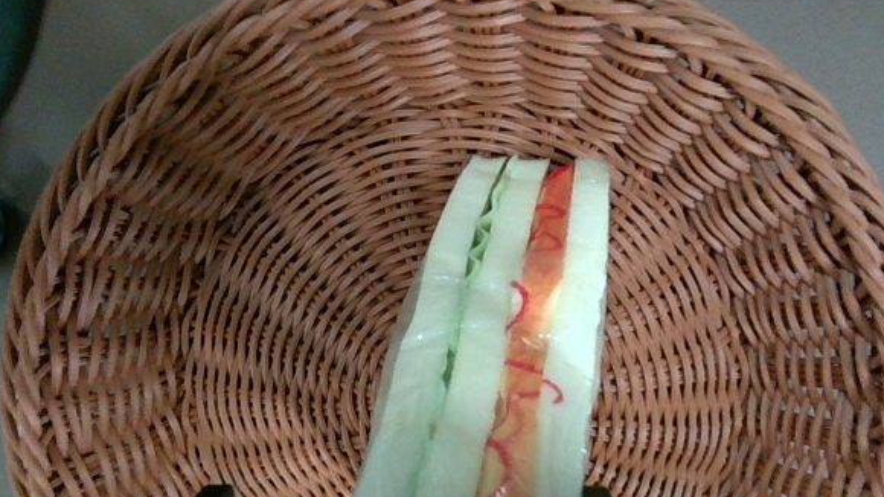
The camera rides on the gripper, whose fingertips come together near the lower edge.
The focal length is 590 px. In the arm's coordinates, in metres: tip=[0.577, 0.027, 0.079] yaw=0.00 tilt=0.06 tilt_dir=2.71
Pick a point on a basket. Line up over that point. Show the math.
Basket: pixel (226, 241)
Going straight down, the gripper lands at: (411, 496)
Gap right in the picture ≈ -0.076 m
Gap up in the picture ≈ 0.069 m
Picture right, in the arm's axes = (cos(yaw), sin(yaw)) = (cos(0.00), sin(0.00)) = (1.000, 0.000)
Picture up, in the arm's axes = (-sin(yaw), cos(yaw)) = (0.000, 1.000)
Move = gap right × picture right + gap up × picture up = -0.076 × (1.000, 0.000) + 0.069 × (0.000, 1.000) = (-0.076, 0.069) m
New position = tip + move = (0.577, 0.027) + (-0.076, 0.069) = (0.501, 0.096) m
Distance to move = √((-0.076)² + 0.069²) = 0.103 m
Already lined up (within 0.02 m)? 0.103 ≥ 0.02, so no
